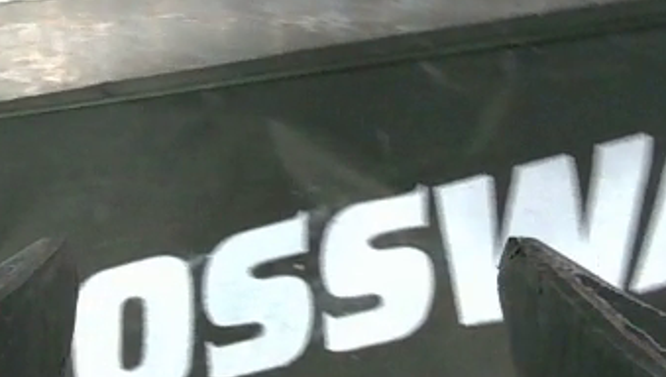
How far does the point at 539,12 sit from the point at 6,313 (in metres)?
0.248

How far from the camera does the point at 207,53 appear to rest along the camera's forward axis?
32.3cm

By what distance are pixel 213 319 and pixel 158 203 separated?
44mm

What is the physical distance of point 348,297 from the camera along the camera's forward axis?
0.292 m

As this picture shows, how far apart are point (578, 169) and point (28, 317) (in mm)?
202

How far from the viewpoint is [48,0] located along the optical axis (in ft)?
1.065

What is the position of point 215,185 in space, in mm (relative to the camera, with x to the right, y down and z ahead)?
(-41, -1, 291)

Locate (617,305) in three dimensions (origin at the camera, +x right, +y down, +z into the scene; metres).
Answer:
(0.036, 0.015, 0.111)

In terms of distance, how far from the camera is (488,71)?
0.283 m

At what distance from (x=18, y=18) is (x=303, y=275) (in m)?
0.153

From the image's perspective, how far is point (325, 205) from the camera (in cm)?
28.8

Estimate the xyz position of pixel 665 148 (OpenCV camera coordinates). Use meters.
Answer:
(0.106, -0.013, 0.275)

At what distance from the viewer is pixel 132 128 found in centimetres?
29.9

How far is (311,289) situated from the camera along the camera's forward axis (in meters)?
0.292

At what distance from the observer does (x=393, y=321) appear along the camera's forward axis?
293mm

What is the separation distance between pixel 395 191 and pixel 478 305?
0.048 metres

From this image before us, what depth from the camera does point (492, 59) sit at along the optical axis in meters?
0.283
